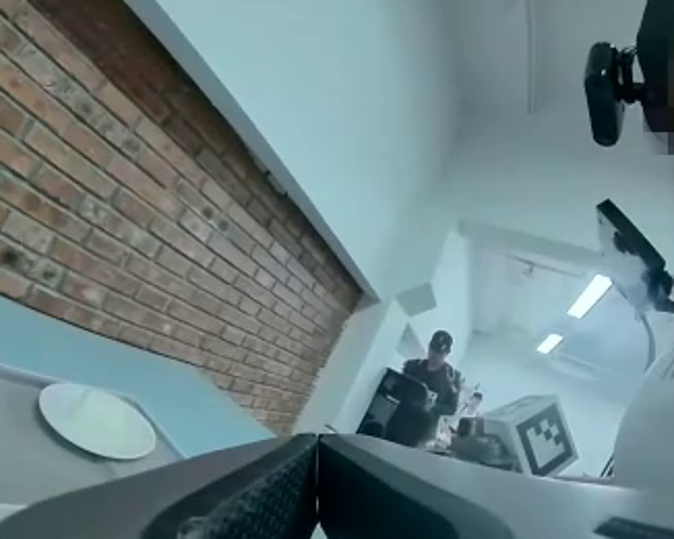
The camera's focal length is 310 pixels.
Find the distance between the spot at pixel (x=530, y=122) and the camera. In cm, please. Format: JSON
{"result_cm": 202}
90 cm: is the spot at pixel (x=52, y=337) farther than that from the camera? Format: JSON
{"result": false}
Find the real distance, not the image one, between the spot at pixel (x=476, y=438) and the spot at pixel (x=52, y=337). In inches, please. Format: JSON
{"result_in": 29}
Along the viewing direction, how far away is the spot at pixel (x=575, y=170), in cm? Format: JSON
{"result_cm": 174}
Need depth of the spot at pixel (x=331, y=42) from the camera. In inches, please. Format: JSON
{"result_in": 36}
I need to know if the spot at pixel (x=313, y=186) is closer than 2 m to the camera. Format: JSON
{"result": true}
